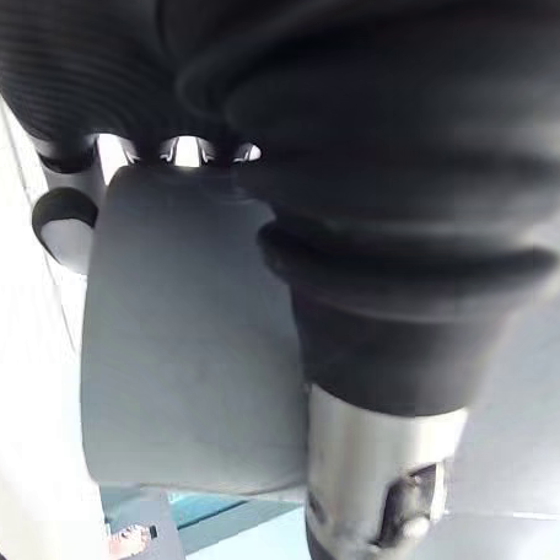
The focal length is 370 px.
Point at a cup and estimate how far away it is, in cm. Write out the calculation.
Pixel: (195, 327)
Edge pixels: (191, 490), (199, 167)
Apparent size = sqrt((199 - 191)^2 + (490 - 167)^2) = 323 px
True size: about 7.8 cm
Distance from the camera = focal length * true size / apparent size = 370 * 7.8 / 323 = 8.9 cm
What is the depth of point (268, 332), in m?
0.08
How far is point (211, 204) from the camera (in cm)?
8.9
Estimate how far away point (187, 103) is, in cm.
6.7
